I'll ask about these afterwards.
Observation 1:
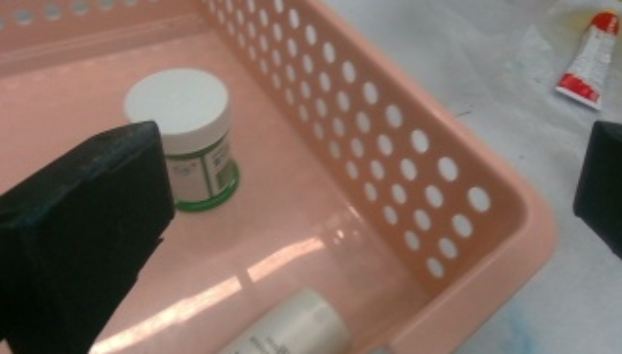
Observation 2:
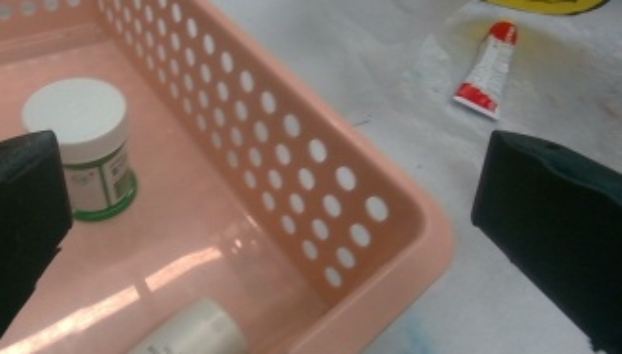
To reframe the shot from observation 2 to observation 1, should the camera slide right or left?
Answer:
left
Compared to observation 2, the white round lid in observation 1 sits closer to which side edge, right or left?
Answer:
right
